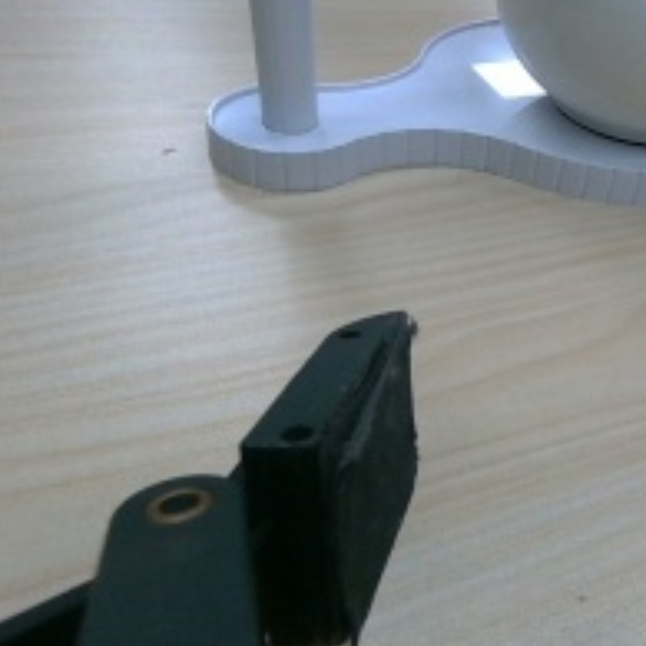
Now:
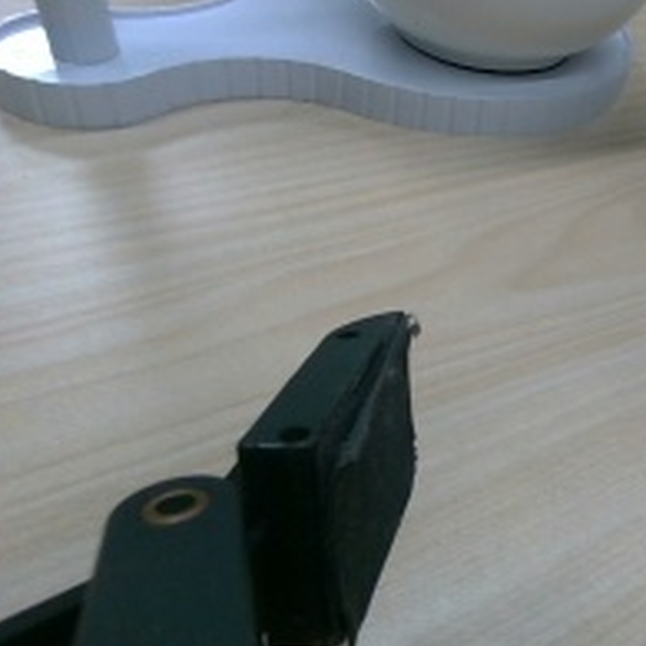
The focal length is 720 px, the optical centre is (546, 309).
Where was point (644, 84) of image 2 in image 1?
out of view
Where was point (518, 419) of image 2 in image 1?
out of view
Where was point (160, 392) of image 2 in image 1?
hidden
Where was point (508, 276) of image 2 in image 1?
out of view
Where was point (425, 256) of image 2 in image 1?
[598, 320]
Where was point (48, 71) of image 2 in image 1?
[261, 139]
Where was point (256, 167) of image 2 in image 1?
[437, 230]
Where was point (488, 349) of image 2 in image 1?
out of view
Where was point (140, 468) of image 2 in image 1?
hidden
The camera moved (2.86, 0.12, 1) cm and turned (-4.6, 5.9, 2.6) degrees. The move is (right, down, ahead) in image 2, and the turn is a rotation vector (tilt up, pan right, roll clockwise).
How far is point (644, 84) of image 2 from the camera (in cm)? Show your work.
Same point in image 1: out of view, so can't triangulate
Depth by eye ~ 33.0 cm
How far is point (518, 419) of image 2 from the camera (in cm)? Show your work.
Same point in image 1: out of view, so can't triangulate
Depth by eye ~ 17.6 cm
